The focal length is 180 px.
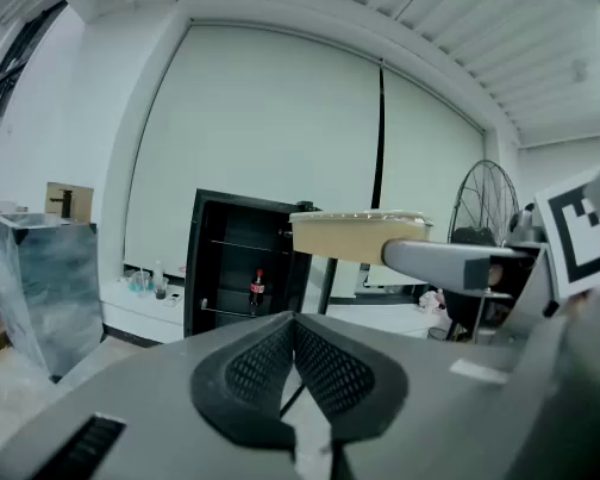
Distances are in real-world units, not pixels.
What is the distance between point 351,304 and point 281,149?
52.20 inches

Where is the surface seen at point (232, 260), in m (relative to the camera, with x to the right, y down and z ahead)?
(-0.322, 0.101, 0.830)

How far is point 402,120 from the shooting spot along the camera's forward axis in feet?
4.15

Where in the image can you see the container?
(357, 235)

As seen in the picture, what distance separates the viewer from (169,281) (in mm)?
1080

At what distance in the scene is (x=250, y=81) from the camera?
0.98 meters

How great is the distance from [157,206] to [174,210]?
13.0cm

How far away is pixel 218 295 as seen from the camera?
83.7 centimetres

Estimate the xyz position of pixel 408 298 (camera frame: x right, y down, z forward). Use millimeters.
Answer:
(1124, 614, 1696)

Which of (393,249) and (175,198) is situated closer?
(393,249)

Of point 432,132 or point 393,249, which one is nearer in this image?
point 393,249

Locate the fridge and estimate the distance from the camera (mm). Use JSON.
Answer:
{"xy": [244, 275], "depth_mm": 849}

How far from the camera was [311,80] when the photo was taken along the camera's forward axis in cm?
106.8

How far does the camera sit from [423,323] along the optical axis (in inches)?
54.92

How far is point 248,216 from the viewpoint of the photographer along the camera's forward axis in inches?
31.88

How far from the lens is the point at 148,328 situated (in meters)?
0.86

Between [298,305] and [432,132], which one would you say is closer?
[298,305]

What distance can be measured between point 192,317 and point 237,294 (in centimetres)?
30.4

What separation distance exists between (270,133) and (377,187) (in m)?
0.87
